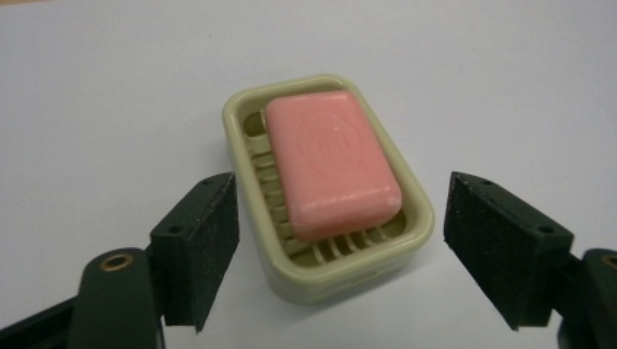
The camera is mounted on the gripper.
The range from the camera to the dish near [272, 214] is 0.160 meters.
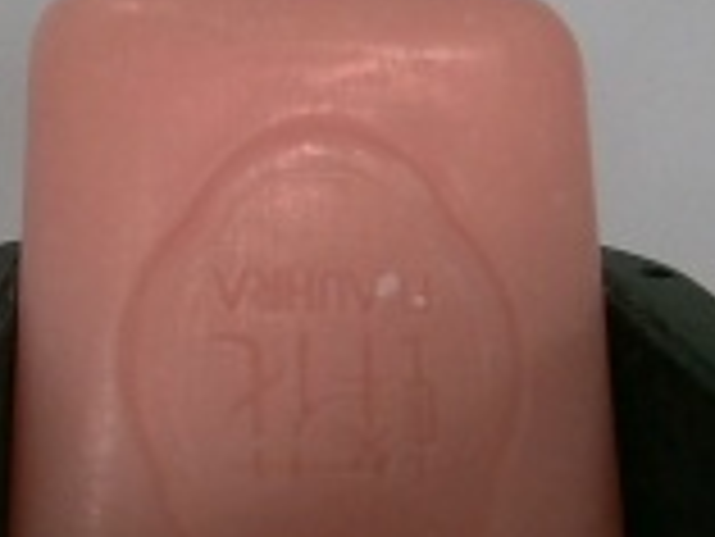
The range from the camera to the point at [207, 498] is 0.070 meters.
